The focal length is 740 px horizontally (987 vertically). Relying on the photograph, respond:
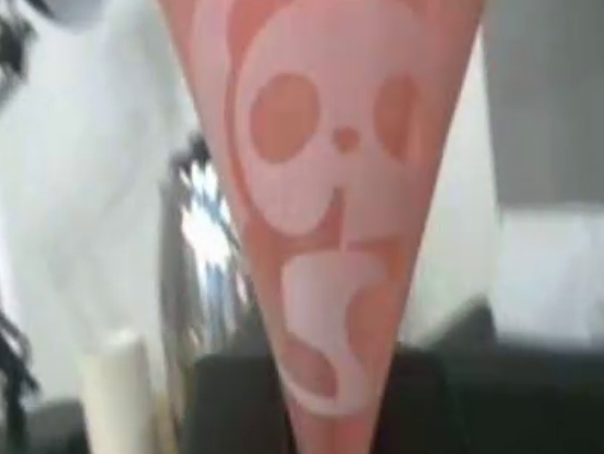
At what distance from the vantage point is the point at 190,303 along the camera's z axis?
662 millimetres

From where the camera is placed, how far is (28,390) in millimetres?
791

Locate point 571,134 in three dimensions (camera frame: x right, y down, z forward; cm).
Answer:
(24.6, -6.2, 70.1)

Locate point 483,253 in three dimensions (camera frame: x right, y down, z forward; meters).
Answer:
(0.153, 0.018, 0.640)

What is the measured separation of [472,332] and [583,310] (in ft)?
0.262

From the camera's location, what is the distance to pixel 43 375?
1.154m

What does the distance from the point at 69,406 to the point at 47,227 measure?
30.8 cm

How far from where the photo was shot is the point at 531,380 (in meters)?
0.501

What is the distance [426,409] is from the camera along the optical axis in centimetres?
11.5

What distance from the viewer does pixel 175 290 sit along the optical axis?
2.222ft

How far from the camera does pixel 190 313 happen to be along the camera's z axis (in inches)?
26.10

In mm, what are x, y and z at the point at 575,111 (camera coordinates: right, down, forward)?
(252, -78, 708)

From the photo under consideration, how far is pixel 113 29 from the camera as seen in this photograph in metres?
0.909

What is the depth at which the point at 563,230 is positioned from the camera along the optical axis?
1.765 ft

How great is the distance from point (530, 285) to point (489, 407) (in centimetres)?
7.6
